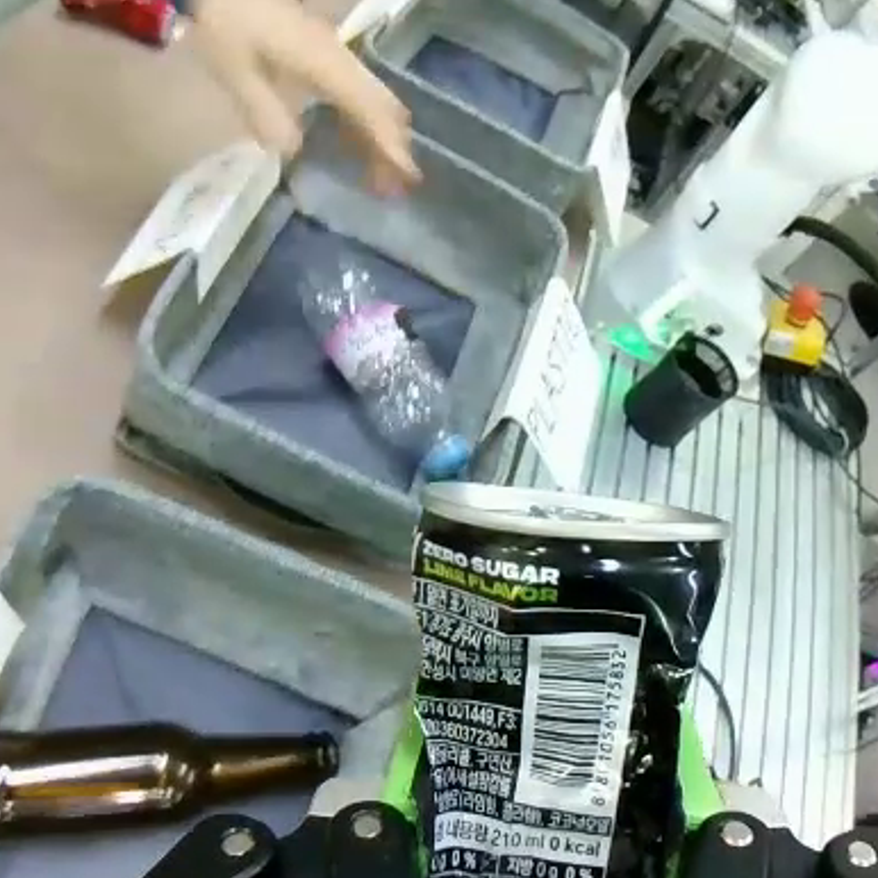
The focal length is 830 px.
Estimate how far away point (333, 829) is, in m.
0.111
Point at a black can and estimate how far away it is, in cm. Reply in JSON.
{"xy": [562, 603], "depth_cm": 12.2}
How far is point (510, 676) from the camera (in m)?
0.125
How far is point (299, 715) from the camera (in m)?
0.459
